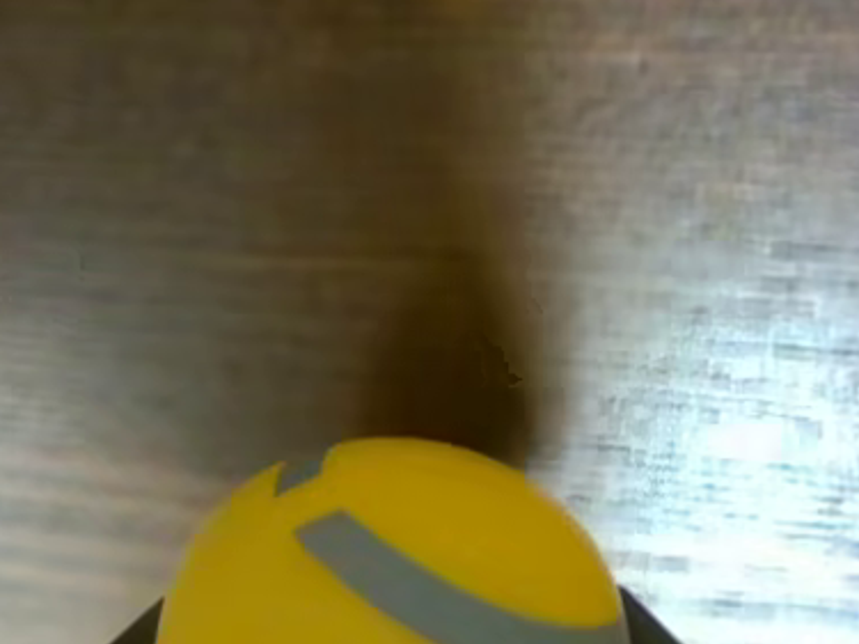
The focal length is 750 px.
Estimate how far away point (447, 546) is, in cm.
6.9
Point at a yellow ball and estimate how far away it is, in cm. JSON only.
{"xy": [395, 631], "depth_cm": 6.3}
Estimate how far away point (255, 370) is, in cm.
10.7
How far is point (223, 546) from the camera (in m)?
0.073
